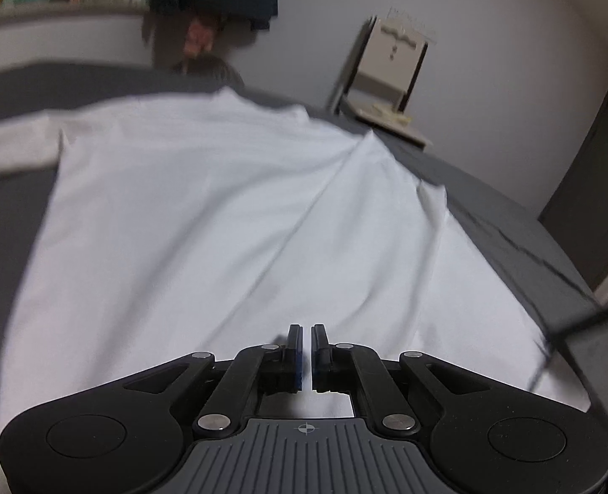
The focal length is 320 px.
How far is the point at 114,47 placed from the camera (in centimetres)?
93.1

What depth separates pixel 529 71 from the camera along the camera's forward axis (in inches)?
61.32

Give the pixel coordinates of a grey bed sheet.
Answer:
(517, 233)

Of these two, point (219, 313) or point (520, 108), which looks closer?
point (219, 313)

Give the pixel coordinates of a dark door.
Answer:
[601, 161]

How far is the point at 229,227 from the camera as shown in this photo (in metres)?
0.23

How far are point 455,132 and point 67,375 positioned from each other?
2.25m

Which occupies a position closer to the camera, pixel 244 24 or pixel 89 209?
pixel 89 209

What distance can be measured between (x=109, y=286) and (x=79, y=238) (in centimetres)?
4.9

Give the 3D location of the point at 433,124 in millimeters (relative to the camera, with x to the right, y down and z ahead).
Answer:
(840, -803, 1817)

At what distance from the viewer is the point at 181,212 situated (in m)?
0.22

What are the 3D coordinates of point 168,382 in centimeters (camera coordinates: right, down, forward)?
(-3.8, 3.8, 7.7)

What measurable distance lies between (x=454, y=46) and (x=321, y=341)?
210.2 cm

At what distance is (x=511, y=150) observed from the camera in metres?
1.97

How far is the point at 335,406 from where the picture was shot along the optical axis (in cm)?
15.3

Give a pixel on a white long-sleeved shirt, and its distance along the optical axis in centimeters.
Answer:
(206, 216), 22.8 centimeters

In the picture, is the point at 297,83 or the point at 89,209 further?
the point at 297,83

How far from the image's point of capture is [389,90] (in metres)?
1.64

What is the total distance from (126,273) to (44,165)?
0.524ft

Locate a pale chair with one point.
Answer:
[395,69]

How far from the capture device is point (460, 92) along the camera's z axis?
1685 mm
